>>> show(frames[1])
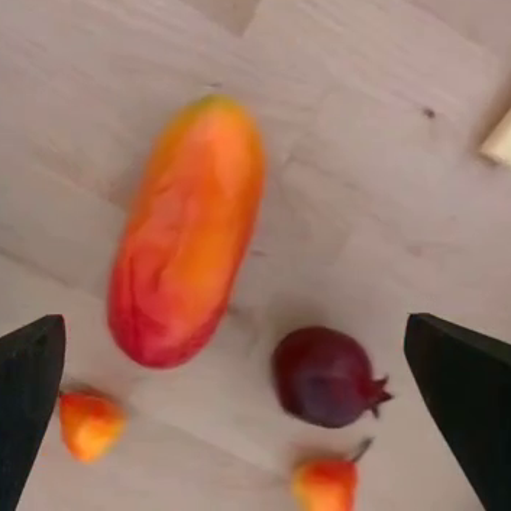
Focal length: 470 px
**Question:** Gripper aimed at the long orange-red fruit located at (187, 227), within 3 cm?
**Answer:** yes

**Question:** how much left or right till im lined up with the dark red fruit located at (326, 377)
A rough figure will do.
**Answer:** right 5 cm

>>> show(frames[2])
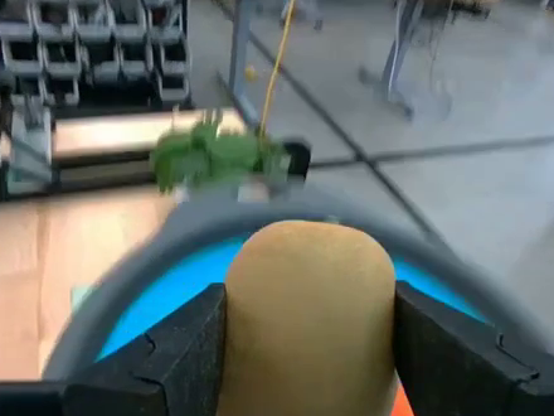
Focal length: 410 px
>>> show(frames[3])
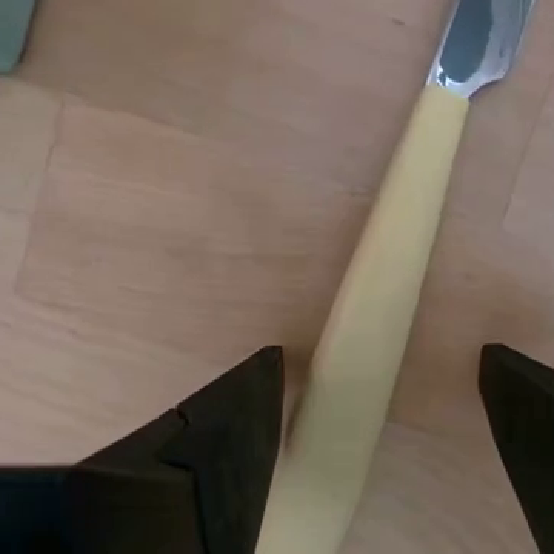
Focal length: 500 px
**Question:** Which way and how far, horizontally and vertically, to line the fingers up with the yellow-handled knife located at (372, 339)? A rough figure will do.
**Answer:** left 0 cm / up 1 cm

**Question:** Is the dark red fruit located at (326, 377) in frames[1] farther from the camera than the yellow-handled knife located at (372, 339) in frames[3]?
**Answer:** yes

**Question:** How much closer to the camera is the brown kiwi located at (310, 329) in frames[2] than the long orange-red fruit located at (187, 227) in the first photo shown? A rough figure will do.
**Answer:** 9 cm

